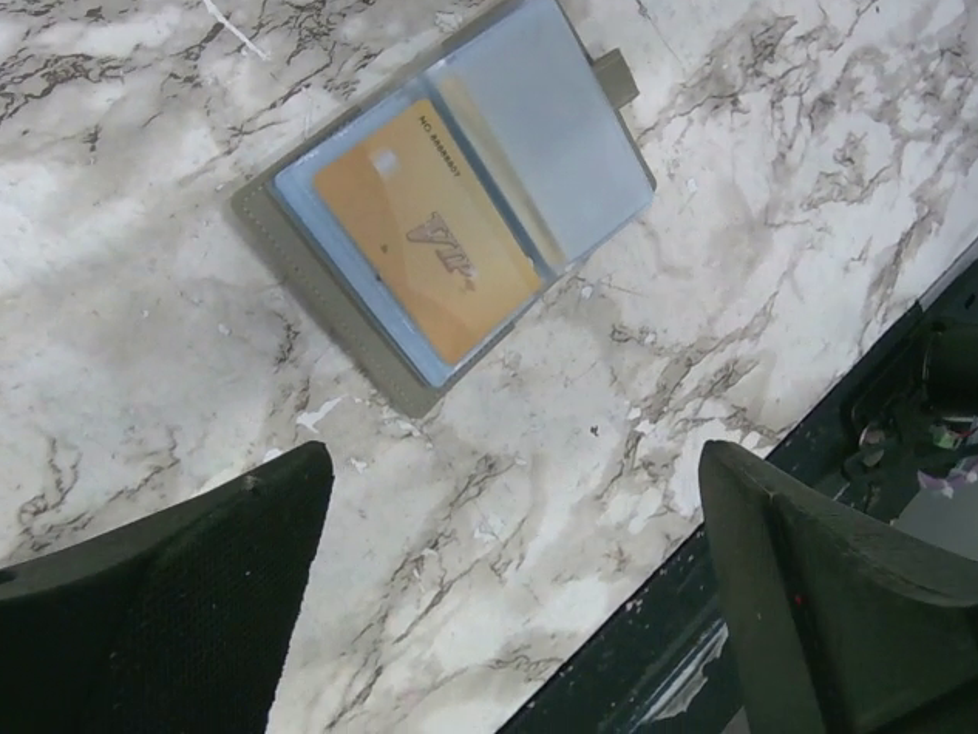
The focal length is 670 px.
- Need the left-right offset of the card holder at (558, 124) wrt the fingertips. Measure in cm.
- right: 1.3 cm
- The card holder: how far in front of the fingers, along the direction the hand points, in cm?
- 17.0 cm
